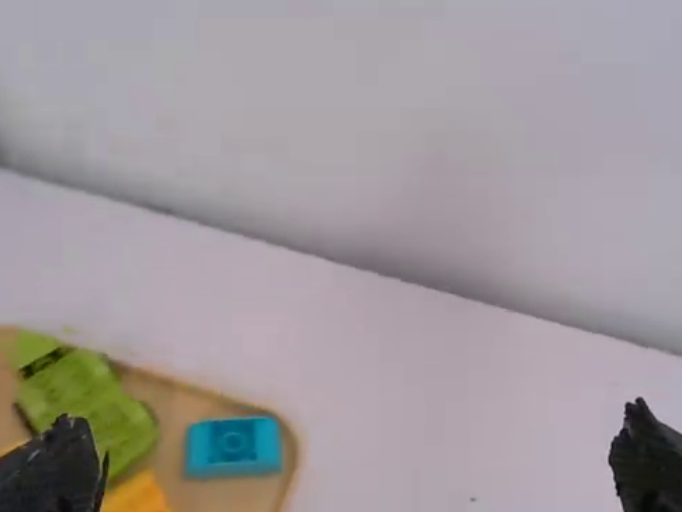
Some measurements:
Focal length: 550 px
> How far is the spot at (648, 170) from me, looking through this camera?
about 39.4 centimetres
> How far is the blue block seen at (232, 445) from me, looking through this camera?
about 35.7 centimetres
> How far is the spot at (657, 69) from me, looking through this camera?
about 34.7 centimetres
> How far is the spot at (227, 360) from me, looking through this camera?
about 42.4 centimetres
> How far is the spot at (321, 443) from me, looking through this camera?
about 38.6 centimetres
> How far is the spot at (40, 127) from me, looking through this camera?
about 52.9 centimetres
